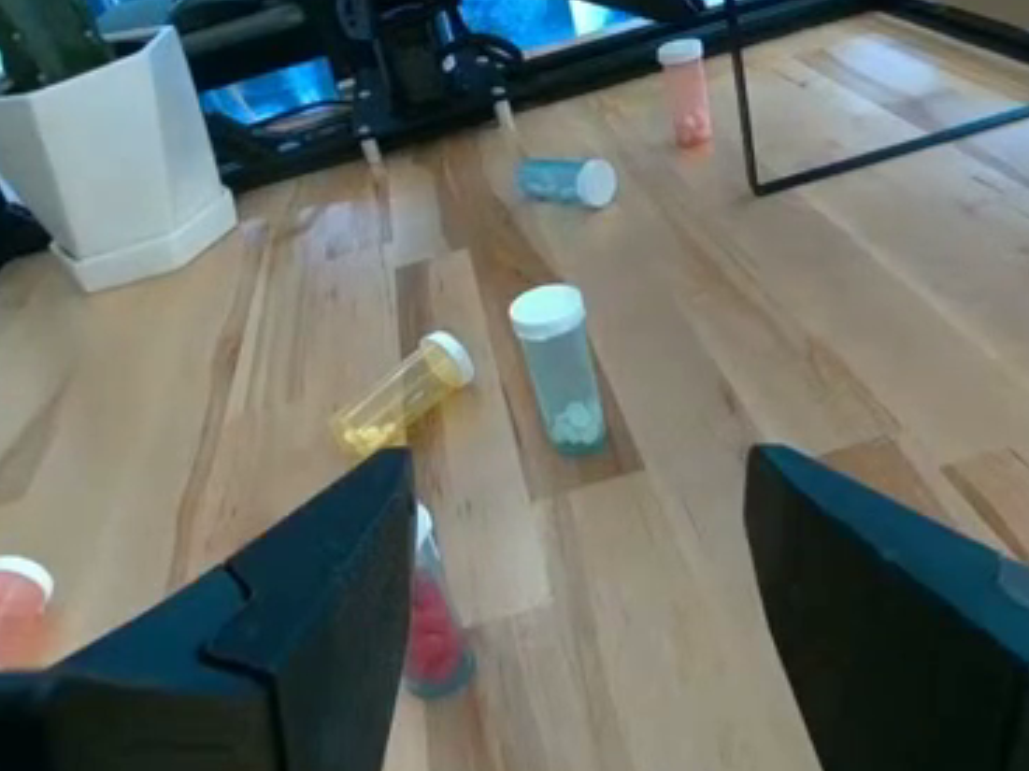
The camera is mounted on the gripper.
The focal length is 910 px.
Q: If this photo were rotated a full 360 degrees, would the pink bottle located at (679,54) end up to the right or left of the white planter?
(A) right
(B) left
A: (A) right
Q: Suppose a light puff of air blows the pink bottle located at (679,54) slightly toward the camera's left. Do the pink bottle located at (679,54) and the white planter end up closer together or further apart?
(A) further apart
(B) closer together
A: (B) closer together
